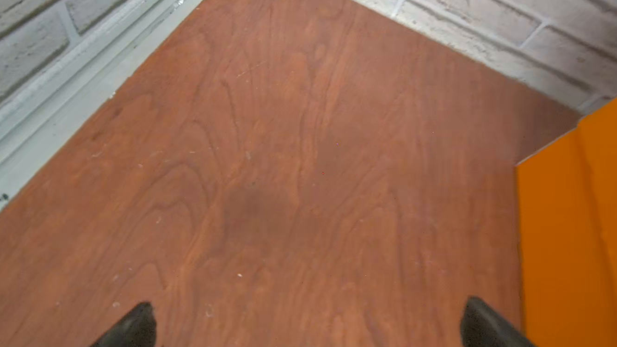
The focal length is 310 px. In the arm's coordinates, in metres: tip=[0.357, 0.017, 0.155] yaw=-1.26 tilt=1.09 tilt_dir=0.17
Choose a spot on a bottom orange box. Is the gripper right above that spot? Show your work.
Bottom orange box: pixel (595, 256)
Going straight down, the gripper lands at: (257, 340)
Error right in the picture: about 0.236 m
Error up in the picture: about 0.048 m
Picture right, in the arm's axes = (cos(yaw), sin(yaw)) = (cos(-1.26), sin(-1.26)) = (0.306, -0.952)
Picture up, in the arm's axes = (-sin(yaw), cos(yaw)) = (0.952, 0.306)
Move = error right * picture right + error up * picture up = 0.236 * (0.306, -0.952) + 0.048 * (0.952, 0.306) = (0.118, -0.210) m
New position = tip + move = (0.357, 0.017) + (0.118, -0.210) = (0.475, -0.193) m
Distance to move = sqrt(0.118^2 + (-0.210)^2) = 0.241 m
Lined up (within 0.02 m)? 0.241 >= 0.02, so no
